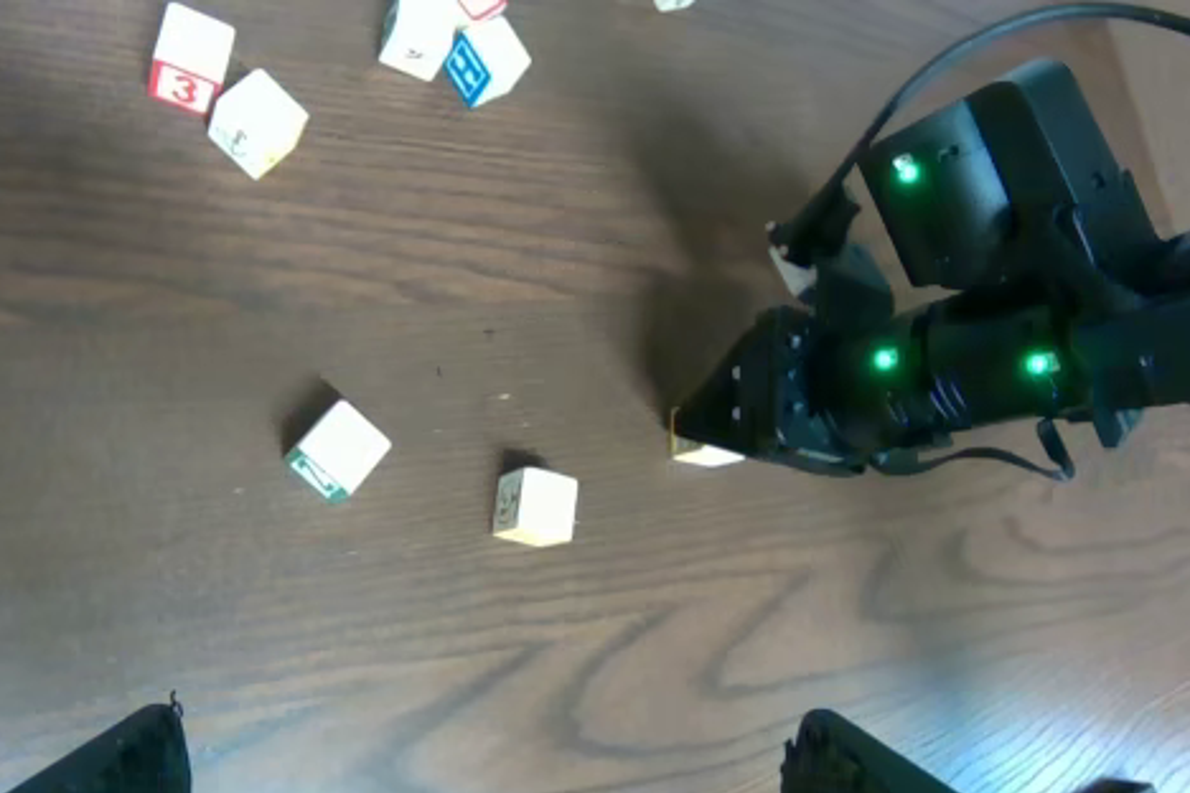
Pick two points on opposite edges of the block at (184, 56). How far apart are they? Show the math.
Actual size ~ 2.9 cm
Edges: (157, 49), (225, 69)
Apparent size = sqrt((225 - 157)**2 + (69 - 49)**2) = 71 px
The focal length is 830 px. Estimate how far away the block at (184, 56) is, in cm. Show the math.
Depth = focal length * actual size / apparent size = 830 * 2.9 / 71 = 33.9 cm
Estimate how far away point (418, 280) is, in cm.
42.3
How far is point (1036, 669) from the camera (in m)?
0.583
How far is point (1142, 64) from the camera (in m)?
0.829
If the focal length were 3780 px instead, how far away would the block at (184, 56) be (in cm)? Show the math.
Depth = focal length * actual size / apparent size = 3780 * 2.9 / 71 = 154.4 cm
